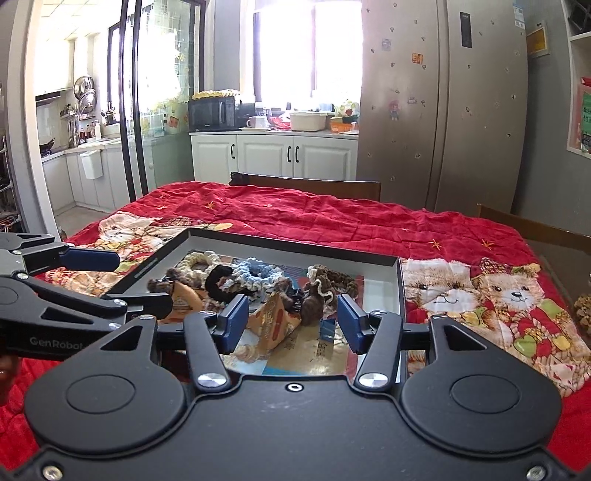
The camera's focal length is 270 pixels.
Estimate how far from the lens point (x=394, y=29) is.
1.00 m

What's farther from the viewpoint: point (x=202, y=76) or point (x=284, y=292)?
Point (x=202, y=76)

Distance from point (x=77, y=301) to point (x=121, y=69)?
1.97 m

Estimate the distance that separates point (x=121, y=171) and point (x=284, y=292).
2.61 m

